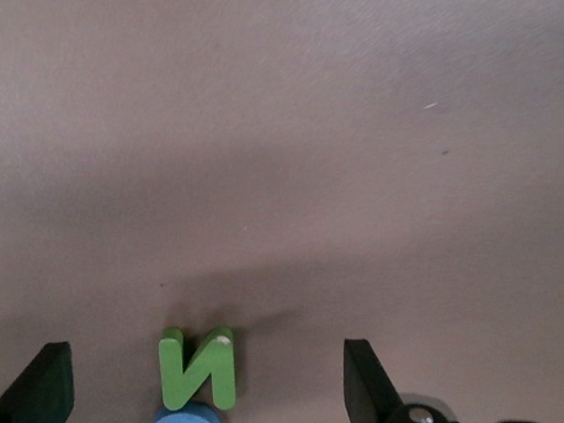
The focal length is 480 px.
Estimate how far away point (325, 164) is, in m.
0.182
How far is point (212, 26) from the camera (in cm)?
17.6
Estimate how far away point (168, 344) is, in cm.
18.7
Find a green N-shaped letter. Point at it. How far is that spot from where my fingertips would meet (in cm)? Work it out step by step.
Where the fingertips would meet: pixel (207, 350), depth ≈ 16.4 cm
Green N-shaped letter: pixel (213, 360), depth ≈ 18.7 cm
Ahead = object depth - fingertip depth = 18.7 - 16.4 = 2.3 cm
Right of the fingertips ≈ 0.1 cm
Down from the fingertips ≈ 1.3 cm
Straight-line distance = √(ahead² + right² + down²) = √(2.3² + 0.1² + 1.3²) = 2.6 cm
